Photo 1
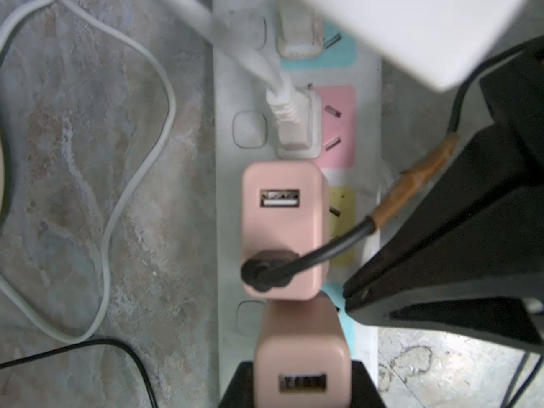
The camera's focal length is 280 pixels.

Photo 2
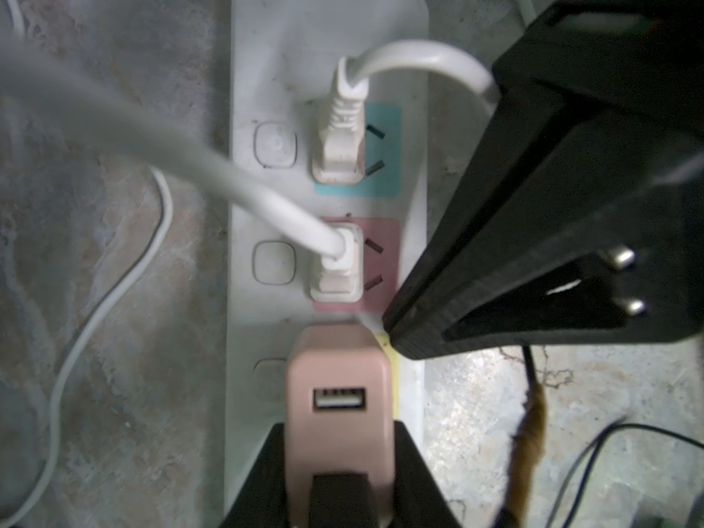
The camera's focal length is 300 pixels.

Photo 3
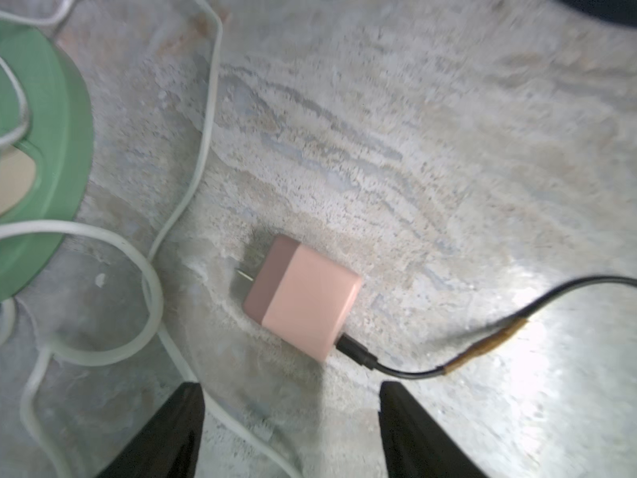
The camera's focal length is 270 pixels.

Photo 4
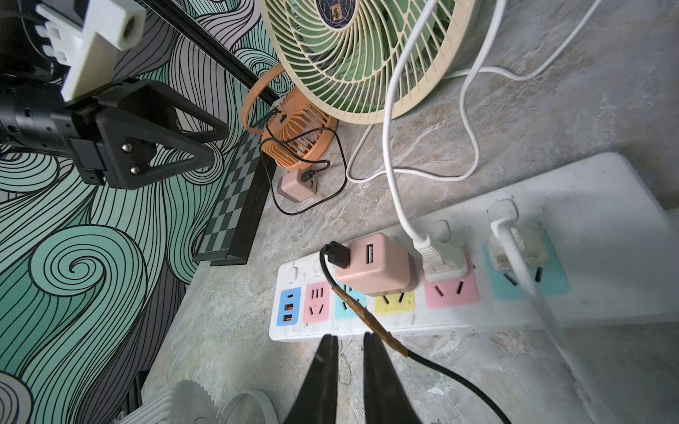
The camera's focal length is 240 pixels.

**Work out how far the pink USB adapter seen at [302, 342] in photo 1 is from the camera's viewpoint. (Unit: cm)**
Looks like 6.8 centimetres.

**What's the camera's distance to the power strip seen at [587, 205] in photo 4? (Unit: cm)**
Approximately 13.3 centimetres.

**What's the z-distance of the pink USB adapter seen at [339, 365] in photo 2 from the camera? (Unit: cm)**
Roughly 7.1 centimetres from the viewpoint.

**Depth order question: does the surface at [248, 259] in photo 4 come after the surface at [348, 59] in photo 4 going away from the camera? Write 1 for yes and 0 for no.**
1

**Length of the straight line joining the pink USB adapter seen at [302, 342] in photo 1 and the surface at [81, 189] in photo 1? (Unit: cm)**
Around 17.5 centimetres.

